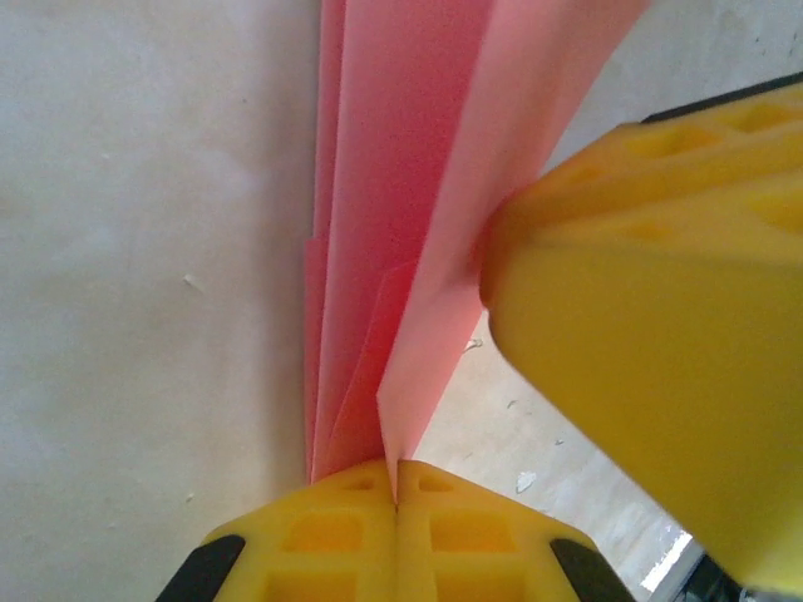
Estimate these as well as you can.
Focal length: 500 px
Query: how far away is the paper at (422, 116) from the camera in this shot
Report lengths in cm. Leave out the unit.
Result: 7.8
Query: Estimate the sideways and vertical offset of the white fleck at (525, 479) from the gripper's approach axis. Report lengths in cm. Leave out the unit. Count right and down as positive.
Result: [3.4, 2.8]
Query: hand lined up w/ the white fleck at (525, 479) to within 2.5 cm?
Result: no
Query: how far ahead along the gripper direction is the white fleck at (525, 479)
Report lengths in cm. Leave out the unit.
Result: 2.9
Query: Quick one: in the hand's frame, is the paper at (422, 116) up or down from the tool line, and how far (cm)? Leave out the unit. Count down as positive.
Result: -6.5
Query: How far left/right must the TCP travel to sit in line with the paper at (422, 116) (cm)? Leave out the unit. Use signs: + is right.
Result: 0.4
